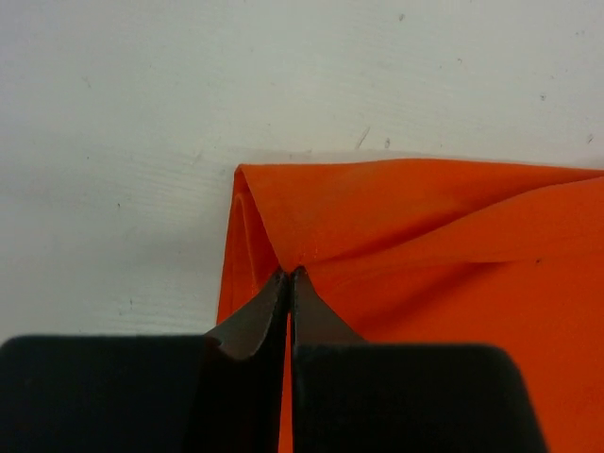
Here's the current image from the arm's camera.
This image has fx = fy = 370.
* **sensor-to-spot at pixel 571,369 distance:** 23.3 centimeters.
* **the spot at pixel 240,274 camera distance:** 20.5 centimeters.
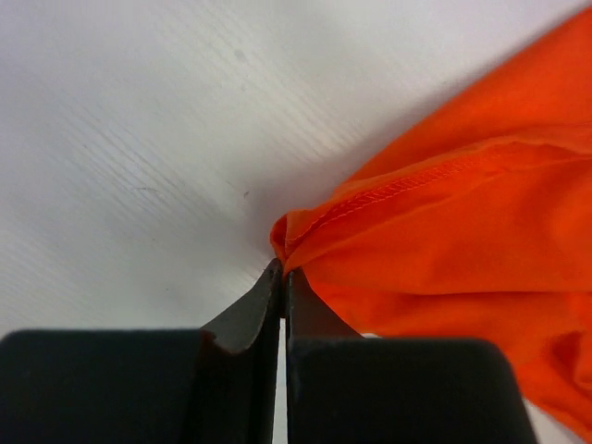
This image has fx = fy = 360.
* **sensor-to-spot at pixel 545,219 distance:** 18.1 centimeters.
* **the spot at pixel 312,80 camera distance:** 15.8 centimeters.
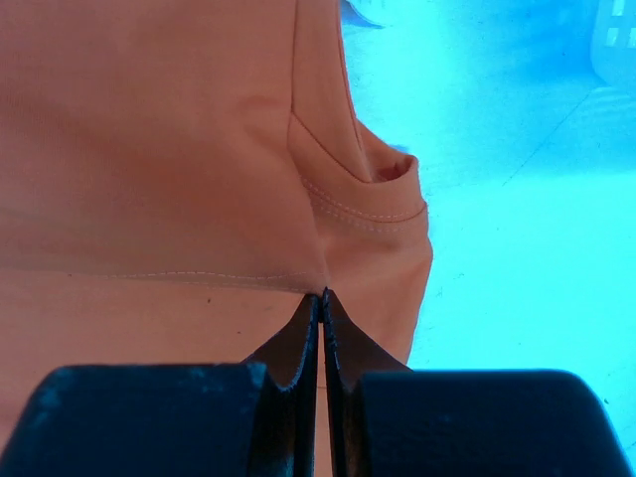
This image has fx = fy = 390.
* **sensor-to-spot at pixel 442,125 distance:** 17.3 centimeters.
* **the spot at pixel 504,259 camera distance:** 21.5 centimeters.
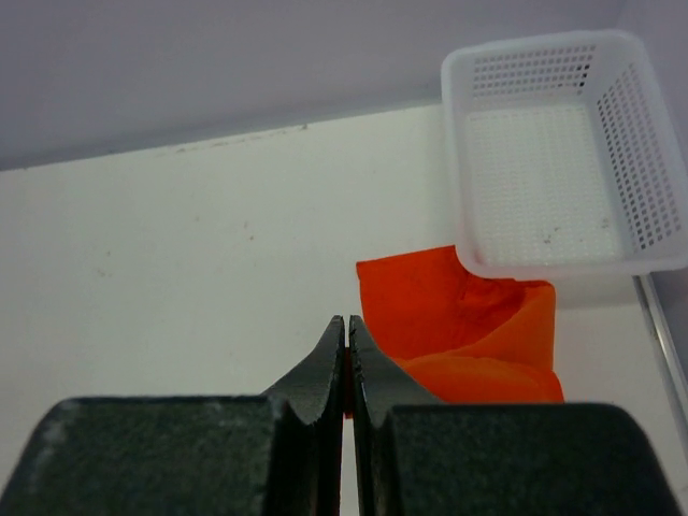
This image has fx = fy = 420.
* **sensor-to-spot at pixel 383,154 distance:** 68.1 centimeters.
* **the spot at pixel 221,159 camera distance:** 73.3 centimeters.
